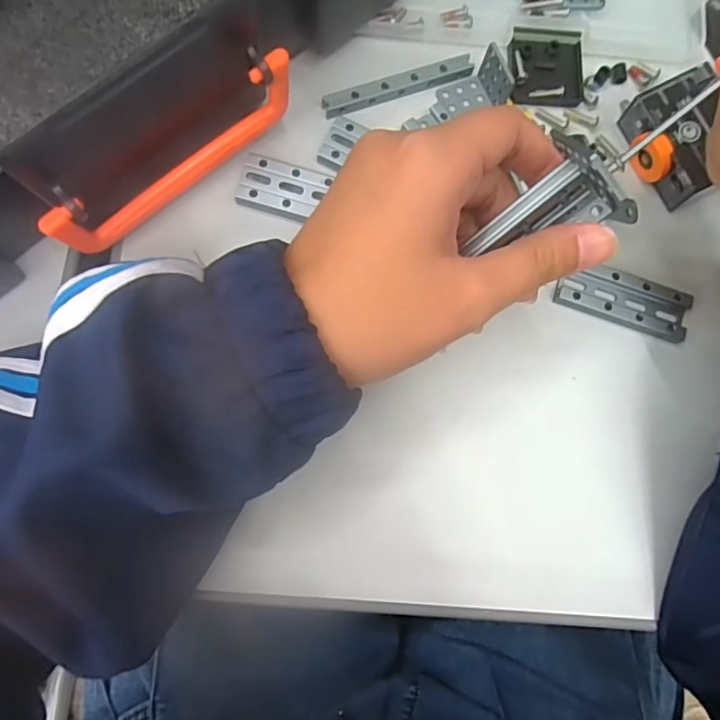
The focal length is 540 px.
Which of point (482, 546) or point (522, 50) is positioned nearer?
point (482, 546)

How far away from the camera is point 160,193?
9.54 inches

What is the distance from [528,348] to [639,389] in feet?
0.19

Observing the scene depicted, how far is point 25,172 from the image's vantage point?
0.620ft

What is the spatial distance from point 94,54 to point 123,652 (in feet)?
0.68

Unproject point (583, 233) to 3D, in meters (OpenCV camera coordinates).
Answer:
(0.078, -0.044, 0.190)

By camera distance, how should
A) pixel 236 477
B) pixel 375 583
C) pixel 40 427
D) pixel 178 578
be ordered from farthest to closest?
pixel 375 583
pixel 178 578
pixel 236 477
pixel 40 427

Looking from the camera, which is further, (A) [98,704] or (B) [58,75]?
(A) [98,704]

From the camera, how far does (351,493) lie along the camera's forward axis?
242mm

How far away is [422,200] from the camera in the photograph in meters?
0.16

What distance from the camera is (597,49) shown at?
28.4cm

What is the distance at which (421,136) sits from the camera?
164mm

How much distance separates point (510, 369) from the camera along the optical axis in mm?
257

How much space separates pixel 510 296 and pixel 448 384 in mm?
81

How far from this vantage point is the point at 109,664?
0.596ft

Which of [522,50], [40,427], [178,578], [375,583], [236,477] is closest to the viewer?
[40,427]

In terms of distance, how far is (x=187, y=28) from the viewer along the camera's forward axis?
0.628 feet

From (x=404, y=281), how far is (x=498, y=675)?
13.03 inches

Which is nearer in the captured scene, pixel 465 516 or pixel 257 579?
pixel 257 579

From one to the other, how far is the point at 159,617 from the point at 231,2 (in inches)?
8.78

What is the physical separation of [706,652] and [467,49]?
0.31 metres

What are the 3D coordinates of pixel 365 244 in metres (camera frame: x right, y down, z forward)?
(0.002, -0.035, 0.165)

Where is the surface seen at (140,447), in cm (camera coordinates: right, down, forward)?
(-6.3, 2.5, 15.5)
